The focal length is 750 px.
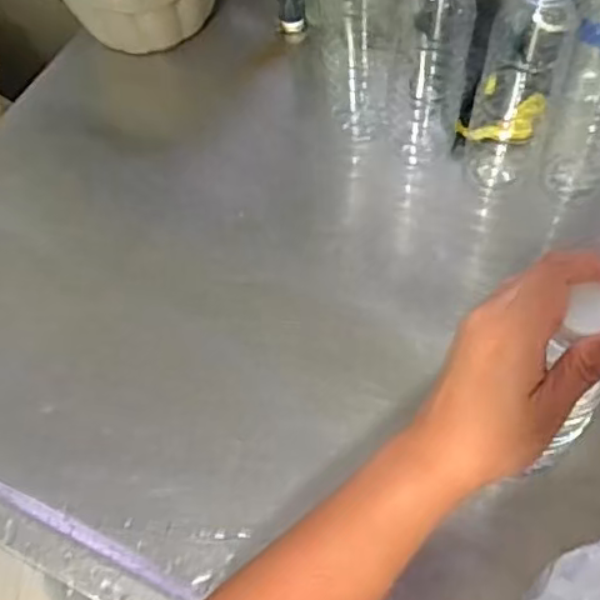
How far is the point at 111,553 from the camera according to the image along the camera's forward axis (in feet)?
1.70

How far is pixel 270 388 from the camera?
0.57m

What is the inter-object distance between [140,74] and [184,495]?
43.3 centimetres

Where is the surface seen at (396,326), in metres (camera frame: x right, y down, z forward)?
(0.076, 0.021, 0.590)

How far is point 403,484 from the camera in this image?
0.37 m

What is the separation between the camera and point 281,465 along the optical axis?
53.7 centimetres

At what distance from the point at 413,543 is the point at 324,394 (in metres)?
0.21

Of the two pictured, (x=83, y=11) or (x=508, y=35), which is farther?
(x=83, y=11)

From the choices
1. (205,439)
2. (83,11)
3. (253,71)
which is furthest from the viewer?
(253,71)

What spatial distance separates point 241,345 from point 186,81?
30.9 centimetres

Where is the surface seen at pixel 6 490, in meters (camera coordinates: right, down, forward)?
(-0.206, 0.134, 0.541)

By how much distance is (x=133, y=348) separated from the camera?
60.6cm

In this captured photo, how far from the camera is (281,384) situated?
0.57 metres

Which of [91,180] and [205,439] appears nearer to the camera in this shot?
[205,439]

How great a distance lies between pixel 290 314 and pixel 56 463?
0.677 feet

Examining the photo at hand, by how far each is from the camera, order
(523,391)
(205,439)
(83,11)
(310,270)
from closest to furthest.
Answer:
(523,391) < (205,439) < (310,270) < (83,11)

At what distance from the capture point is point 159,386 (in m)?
0.59

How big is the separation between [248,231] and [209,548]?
0.857 feet

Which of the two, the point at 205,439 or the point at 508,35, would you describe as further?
the point at 205,439

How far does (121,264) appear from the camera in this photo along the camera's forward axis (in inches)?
25.22

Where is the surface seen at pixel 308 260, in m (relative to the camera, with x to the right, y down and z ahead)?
(0.007, -0.033, 0.626)

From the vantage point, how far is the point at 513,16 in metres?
0.49

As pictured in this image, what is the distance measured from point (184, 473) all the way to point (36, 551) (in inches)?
4.27
